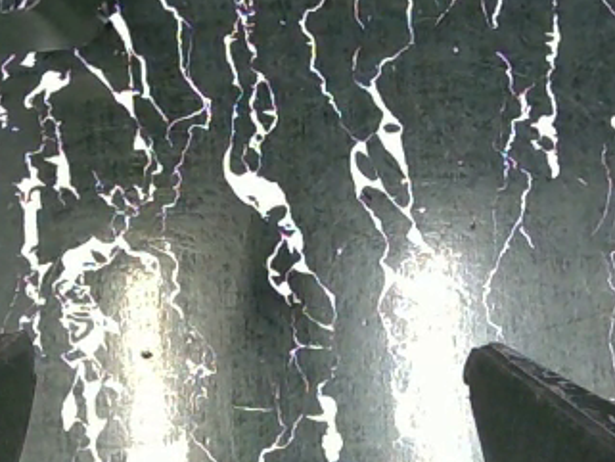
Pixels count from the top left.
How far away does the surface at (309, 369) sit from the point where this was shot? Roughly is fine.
32 cm.
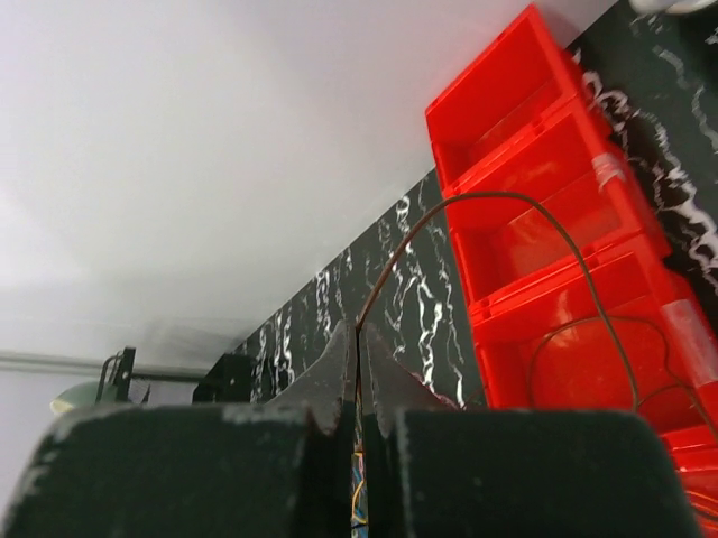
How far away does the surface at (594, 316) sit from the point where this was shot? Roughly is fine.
35 cm.
